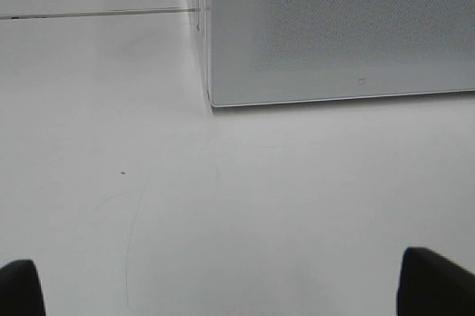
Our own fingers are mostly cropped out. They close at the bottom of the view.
can u tell if the microwave at (276, 44) is left or right of gripper
Right
Let me know the depth of the microwave at (276, 44).
46.6 cm
